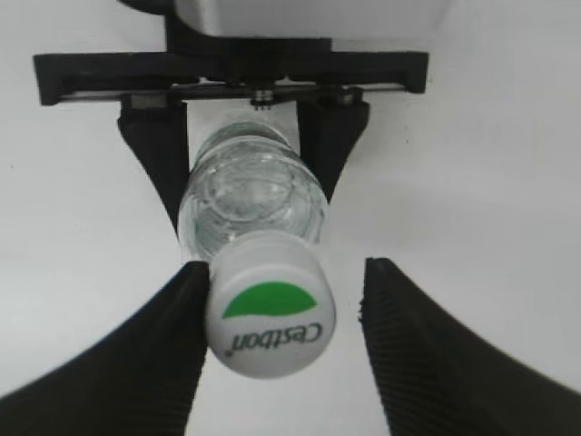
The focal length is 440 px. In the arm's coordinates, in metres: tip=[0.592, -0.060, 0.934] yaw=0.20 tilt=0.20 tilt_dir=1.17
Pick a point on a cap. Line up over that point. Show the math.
Cap: at (268, 302)
Where the gripper would land: (288, 294)
Gap right in the picture ≈ -0.006 m
Gap up in the picture ≈ 0.003 m
Picture right, in the arm's axes = (cos(yaw), sin(yaw)) = (cos(0.20), sin(0.20)) = (0.980, 0.199)
Picture up, in the arm's axes = (-sin(yaw), cos(yaw)) = (-0.199, 0.980)
Move = gap right · picture right + gap up · picture up = -0.006 · (0.980, 0.199) + 0.003 · (-0.199, 0.980) = (-0.006, 0.002) m
Goal = tip + move = (0.592, -0.060) + (-0.006, 0.002) = (0.586, -0.058) m
Distance to move = √((-0.006)² + 0.002²) = 0.006 m
Already lined up (within 0.02 m)? 0.006 < 0.02, so yes
